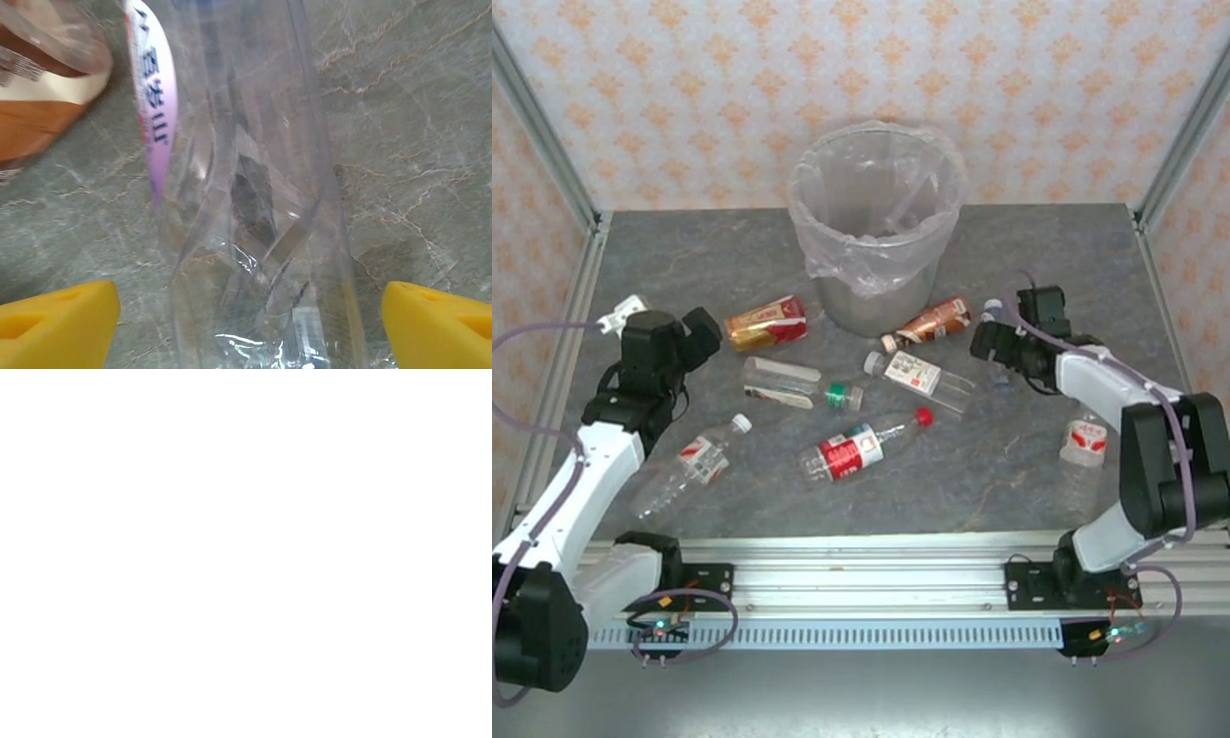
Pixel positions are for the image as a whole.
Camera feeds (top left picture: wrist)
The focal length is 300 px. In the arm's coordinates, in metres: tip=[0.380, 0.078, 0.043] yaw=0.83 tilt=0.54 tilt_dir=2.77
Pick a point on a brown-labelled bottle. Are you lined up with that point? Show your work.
Brown-labelled bottle: at (39, 101)
Going straight down, the gripper lands at: (264, 272)
Offset right in the image ≈ -0.067 m
Offset up in the image ≈ 0.061 m
Image right, in the arm's axes = (cos(yaw), sin(yaw)) = (cos(0.83), sin(0.83)) = (0.675, 0.738)
Image up, in the arm's axes = (-sin(yaw), cos(yaw)) = (-0.738, 0.675)
Move = offset right · image right + offset up · image up = -0.067 · (0.675, 0.738) + 0.061 · (-0.738, 0.675) = (-0.090, -0.008) m
Target = tip + move = (0.380, 0.078) + (-0.090, -0.008) = (0.290, 0.070) m
Length of the move = √((-0.090)² + (-0.008)²) = 0.090 m
Lined up (within 0.02 m)? 0.090 ≥ 0.02, so no
